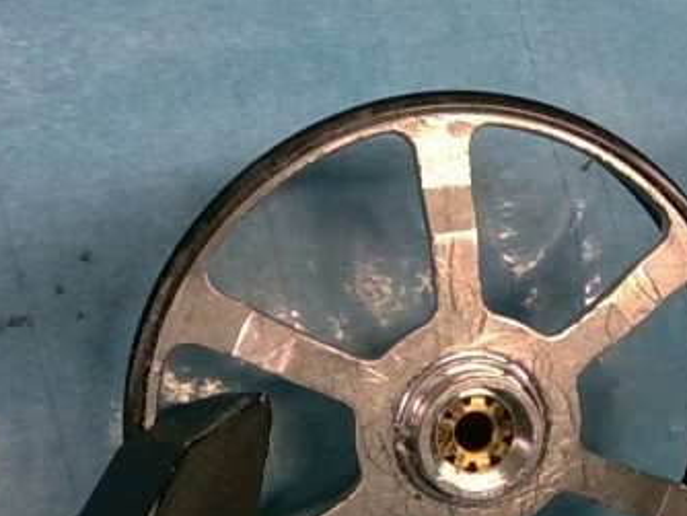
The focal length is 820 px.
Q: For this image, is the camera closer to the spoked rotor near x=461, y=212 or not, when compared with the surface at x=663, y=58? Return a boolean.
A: True
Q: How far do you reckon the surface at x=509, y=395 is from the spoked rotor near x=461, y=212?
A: 1.0 in
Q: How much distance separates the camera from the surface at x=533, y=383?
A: 4.3 in
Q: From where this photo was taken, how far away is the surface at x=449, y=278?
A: 4.3 in
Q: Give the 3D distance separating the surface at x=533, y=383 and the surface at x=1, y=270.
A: 2.9 in
